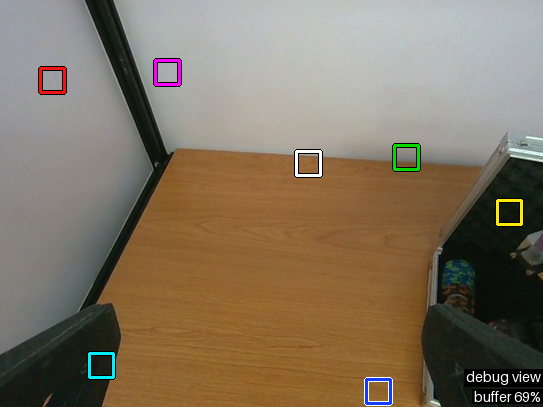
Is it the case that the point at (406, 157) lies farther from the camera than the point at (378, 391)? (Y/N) Y.
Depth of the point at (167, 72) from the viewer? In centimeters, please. 58.5 cm.
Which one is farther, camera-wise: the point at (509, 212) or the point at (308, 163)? The point at (308, 163).
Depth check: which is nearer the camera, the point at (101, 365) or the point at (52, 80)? The point at (101, 365).
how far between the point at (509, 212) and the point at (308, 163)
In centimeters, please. 36.0 cm.
